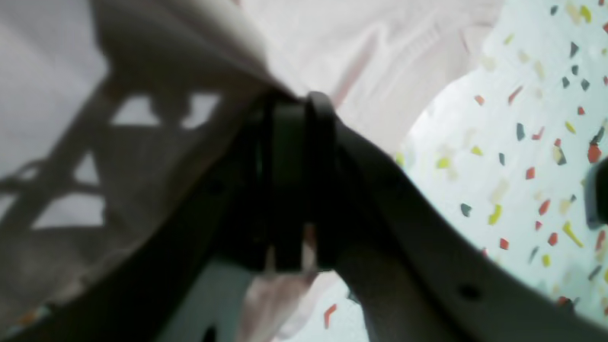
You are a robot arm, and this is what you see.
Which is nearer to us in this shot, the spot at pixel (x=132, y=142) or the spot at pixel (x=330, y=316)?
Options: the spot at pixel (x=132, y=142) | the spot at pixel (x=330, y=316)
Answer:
the spot at pixel (x=132, y=142)
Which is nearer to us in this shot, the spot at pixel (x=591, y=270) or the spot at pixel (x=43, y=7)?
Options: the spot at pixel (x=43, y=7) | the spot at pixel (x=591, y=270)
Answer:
the spot at pixel (x=43, y=7)
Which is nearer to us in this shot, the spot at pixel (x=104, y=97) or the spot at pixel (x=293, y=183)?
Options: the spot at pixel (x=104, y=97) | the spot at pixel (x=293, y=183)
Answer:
the spot at pixel (x=293, y=183)
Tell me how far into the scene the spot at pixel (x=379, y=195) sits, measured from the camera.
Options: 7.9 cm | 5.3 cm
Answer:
7.9 cm
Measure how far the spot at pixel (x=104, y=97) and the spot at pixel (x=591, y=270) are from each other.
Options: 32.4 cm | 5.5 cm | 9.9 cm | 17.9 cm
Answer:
32.4 cm
